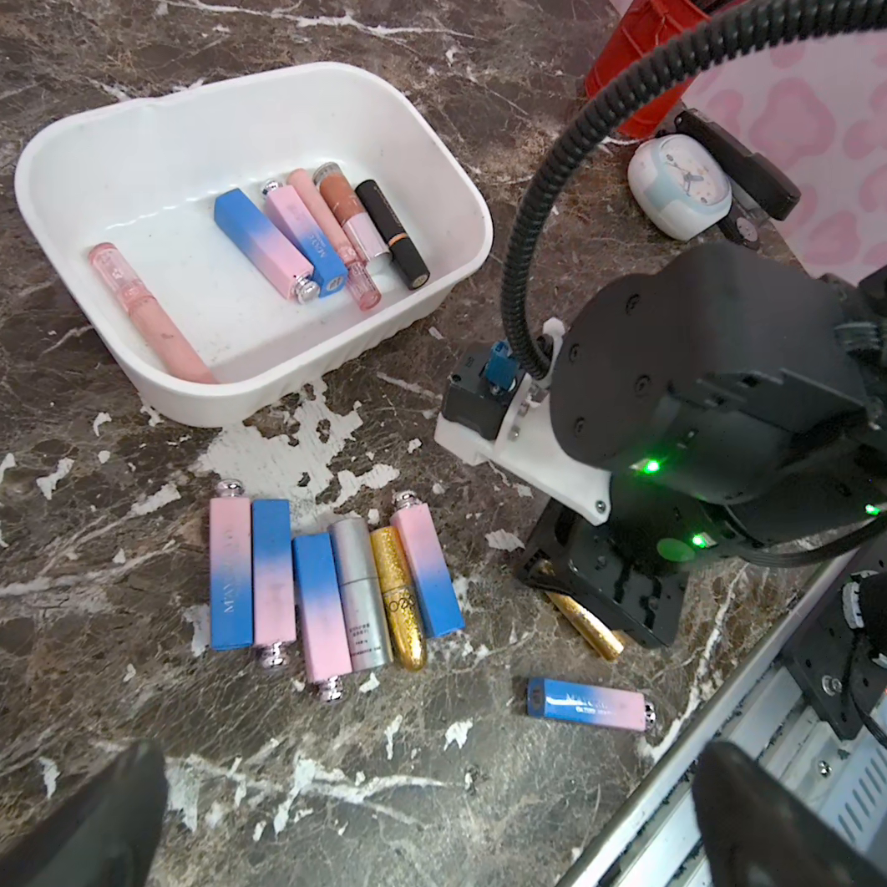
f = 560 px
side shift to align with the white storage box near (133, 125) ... Left 6.3 inches.
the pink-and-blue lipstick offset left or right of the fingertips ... Right 3.6 inches.
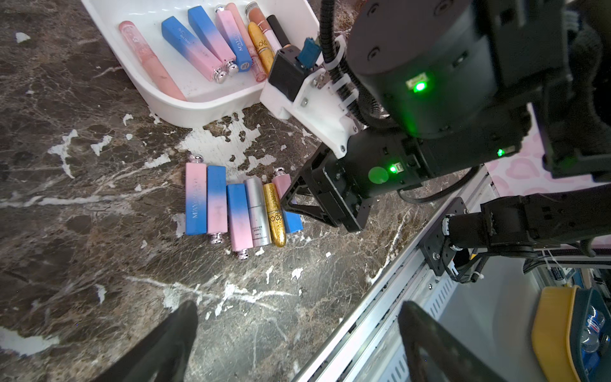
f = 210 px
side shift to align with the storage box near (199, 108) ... Left 3.5 inches.
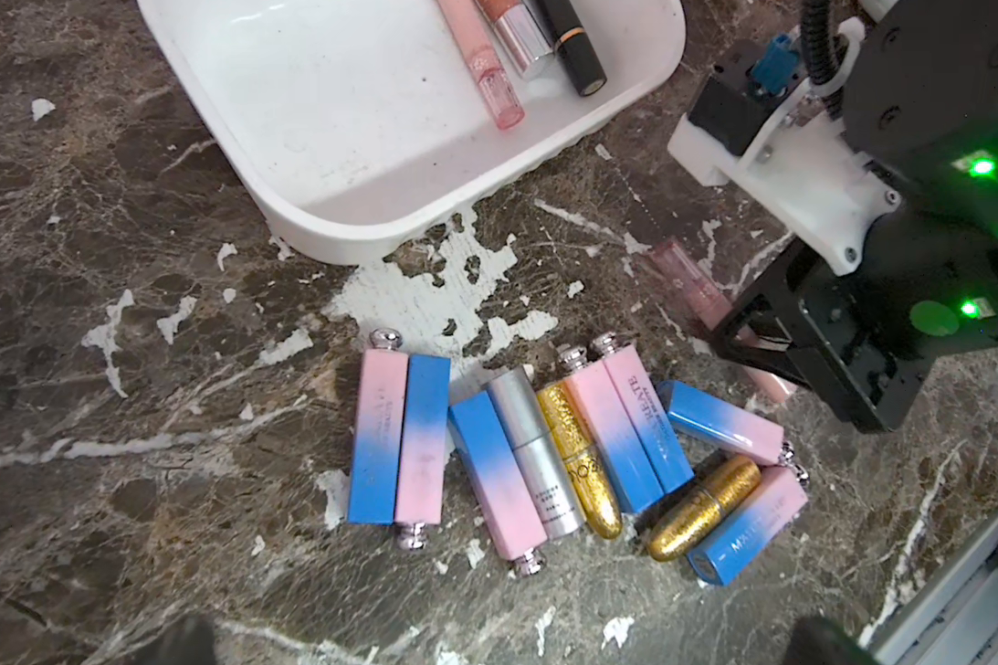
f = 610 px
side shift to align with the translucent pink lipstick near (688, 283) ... Right 4.4 inches.
